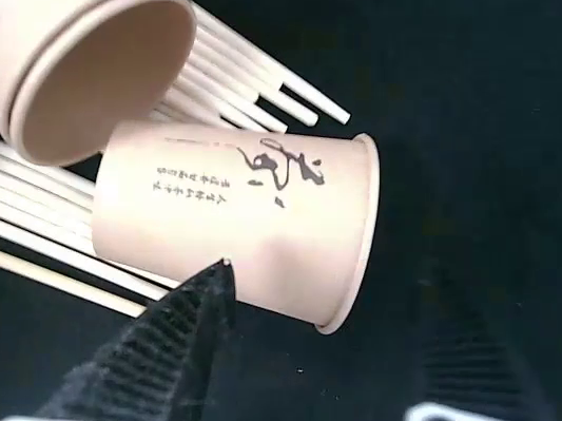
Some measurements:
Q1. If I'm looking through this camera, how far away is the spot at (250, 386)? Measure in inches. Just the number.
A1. 8.4

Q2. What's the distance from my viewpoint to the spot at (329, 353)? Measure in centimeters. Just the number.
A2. 22.0

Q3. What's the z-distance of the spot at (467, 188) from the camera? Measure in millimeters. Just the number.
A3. 228

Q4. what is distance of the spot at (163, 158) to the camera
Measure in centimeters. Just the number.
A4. 16.0

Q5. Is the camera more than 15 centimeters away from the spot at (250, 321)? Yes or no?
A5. yes

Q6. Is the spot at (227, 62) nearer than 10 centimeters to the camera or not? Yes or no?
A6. no

